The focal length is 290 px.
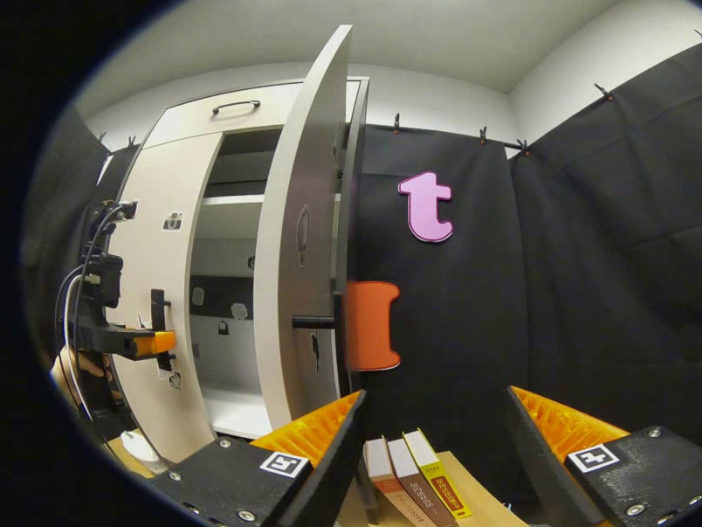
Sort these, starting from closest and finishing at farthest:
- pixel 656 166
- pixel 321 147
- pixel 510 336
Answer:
pixel 321 147, pixel 656 166, pixel 510 336

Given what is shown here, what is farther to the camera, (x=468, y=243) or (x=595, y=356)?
(x=468, y=243)

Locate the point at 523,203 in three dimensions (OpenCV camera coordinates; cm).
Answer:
(43.9, -18.5, 61.0)

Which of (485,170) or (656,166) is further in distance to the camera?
(485,170)

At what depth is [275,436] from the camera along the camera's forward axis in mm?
83

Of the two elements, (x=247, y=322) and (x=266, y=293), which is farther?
(x=247, y=322)

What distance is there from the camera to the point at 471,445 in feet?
1.570

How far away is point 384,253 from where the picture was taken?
551 millimetres

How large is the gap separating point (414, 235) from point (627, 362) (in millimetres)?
516

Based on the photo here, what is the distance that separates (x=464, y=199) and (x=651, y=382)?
23.59 inches

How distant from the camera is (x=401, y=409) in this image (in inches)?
19.45

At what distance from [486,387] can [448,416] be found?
11.7cm

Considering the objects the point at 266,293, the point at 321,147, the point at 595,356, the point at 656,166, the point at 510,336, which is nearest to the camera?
the point at 266,293

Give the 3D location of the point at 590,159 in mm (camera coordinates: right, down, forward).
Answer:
(467, -254, 375)

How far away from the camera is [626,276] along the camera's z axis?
30.7 centimetres

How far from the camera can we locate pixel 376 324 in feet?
1.688

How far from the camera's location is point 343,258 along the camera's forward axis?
0.248 metres

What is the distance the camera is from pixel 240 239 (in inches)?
16.61

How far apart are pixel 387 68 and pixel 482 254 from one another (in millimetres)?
1438

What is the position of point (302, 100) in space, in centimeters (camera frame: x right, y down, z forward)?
(-2.8, -8.2, 10.7)

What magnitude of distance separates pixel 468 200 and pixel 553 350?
447mm

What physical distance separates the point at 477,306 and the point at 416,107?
1.159 metres

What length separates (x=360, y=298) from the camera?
518 millimetres
